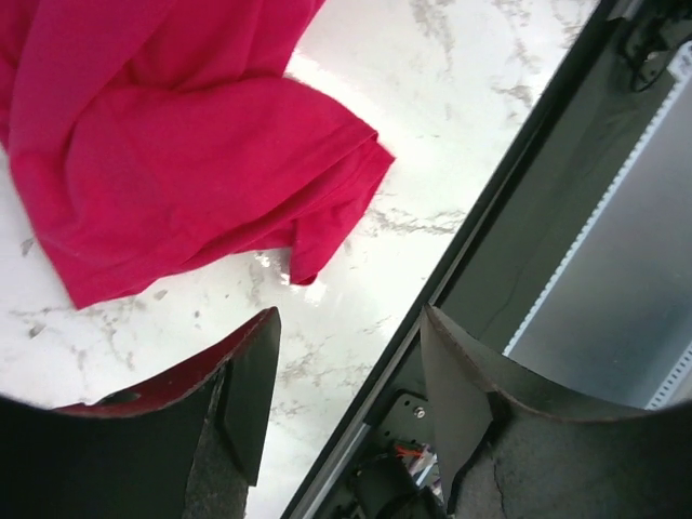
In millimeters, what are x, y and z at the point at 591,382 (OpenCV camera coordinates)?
(330, 167, 578)

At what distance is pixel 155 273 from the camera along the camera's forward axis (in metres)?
0.305

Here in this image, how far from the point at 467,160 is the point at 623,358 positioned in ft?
1.322

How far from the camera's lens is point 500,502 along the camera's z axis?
72 millimetres

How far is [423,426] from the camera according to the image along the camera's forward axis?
0.468 metres

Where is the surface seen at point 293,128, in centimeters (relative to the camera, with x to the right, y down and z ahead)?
(-4.2, -9.5, 30.2)

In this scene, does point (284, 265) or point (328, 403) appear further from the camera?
point (328, 403)

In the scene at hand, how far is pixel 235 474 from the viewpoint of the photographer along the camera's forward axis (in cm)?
9.3

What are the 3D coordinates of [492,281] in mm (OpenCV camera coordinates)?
(150, 22, 453)

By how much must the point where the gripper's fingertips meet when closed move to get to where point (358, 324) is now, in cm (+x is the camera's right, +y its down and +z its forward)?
(0.7, 4.3, 26.1)

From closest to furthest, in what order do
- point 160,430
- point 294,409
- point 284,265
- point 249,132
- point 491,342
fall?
point 160,430 → point 249,132 → point 284,265 → point 294,409 → point 491,342

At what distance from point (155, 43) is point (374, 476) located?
0.422 meters

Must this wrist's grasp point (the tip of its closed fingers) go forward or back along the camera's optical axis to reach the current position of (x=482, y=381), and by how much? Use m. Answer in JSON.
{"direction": "back", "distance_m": 0.066}

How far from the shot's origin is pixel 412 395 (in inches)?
17.75

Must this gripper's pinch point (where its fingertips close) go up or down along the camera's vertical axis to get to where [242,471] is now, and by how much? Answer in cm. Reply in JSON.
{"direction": "down", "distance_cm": 3.2}

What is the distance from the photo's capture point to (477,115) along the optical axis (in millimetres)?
387

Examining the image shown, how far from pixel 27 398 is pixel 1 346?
0.153 feet

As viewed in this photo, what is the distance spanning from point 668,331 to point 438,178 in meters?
0.471

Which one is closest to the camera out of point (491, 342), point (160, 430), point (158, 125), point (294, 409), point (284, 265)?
point (160, 430)

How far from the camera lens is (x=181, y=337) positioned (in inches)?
13.68

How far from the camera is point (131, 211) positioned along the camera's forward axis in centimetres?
28.2

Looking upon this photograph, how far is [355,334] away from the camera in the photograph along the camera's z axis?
412 millimetres

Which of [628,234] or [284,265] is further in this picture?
[628,234]

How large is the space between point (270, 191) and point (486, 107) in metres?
0.220

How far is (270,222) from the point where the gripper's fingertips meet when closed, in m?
0.176

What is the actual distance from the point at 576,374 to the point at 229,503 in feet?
1.899
